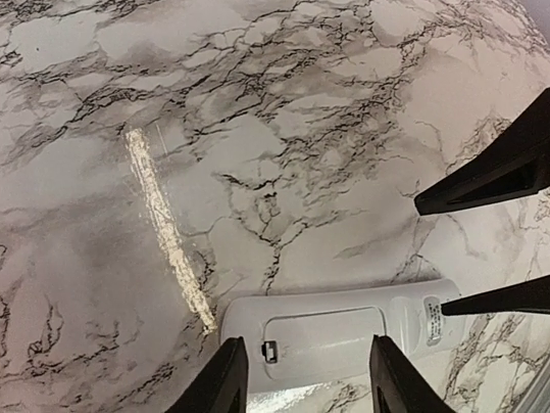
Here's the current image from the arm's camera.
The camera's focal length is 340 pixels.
Operator: What planar move lines the claw up with the thin white strip located at <159, 211>, no forward motion?
Robot: 70 millimeters to the left and 9 millimeters up
Operator: How far is the sticker located at <432, 303> beyond where the jaws currently end, along the gripper axis?
Robot: 65 millimeters
Operator: Ignoring left-right and up-down, how far ahead of the fingers along the gripper's axis is the thin white strip located at <159, 211>?
Robot: 68 millimeters
Operator: gripper axis vs the sticker located at <432, 303>: inside 51 millimeters? Reply YES or NO.
Robot: NO
